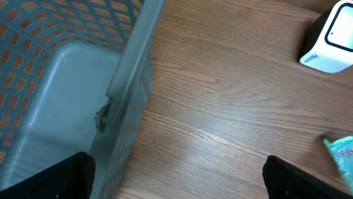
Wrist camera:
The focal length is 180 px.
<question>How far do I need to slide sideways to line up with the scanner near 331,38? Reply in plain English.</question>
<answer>31.2 cm to the right or so.</answer>
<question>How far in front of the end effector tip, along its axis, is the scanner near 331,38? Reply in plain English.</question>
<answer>About 30.7 cm.</answer>
